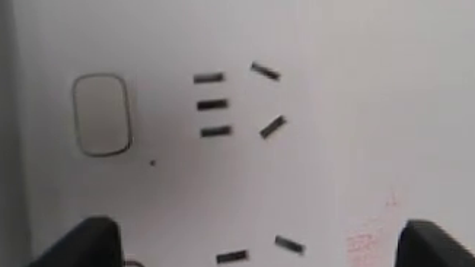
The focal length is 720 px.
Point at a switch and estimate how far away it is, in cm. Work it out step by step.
Position in the image: (101, 99)
Edge pixels: (98, 75), (106, 155)
Apparent size = √((106 - 98)² + (155 - 75)²) = 80 px
True size ≈ 1.7 cm
Distance from the camera = focal length × true size / apparent size = 720 × 1.7 / 80 = 15.3 cm
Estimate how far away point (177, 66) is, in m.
0.160
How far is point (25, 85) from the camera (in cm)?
15.0
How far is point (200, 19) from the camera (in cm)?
16.3
